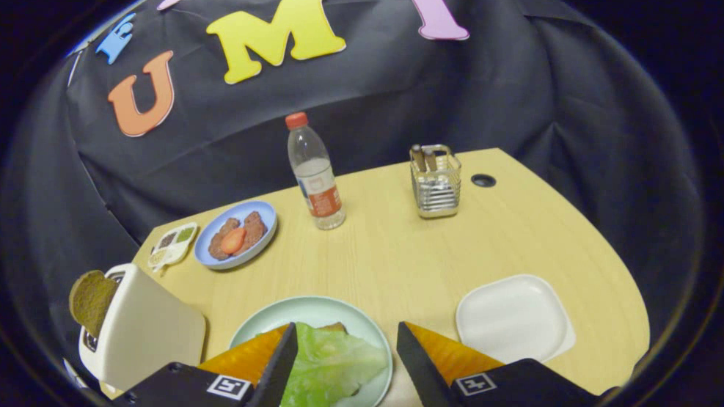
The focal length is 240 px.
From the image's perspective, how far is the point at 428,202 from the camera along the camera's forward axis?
39.9 cm

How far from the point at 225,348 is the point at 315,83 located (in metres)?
0.725

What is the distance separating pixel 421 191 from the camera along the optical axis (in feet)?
1.303

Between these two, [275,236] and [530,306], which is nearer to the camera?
[530,306]

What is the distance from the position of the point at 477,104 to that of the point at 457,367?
80.3 centimetres

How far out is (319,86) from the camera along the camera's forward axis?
587mm

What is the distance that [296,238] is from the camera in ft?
1.421

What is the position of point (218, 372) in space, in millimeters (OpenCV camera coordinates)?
(-62, 83, 60)

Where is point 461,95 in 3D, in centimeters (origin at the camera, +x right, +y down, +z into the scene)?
(31.5, -39.7, 62.5)

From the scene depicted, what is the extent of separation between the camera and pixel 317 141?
35.5cm

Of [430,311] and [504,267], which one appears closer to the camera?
[430,311]

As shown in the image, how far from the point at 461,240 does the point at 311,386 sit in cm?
31.5

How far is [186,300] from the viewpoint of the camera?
1.067 ft

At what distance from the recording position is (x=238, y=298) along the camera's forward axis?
0.322 m

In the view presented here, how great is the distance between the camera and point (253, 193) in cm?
74.3

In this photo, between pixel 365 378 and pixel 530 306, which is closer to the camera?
pixel 365 378

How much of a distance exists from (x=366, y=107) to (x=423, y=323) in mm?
626
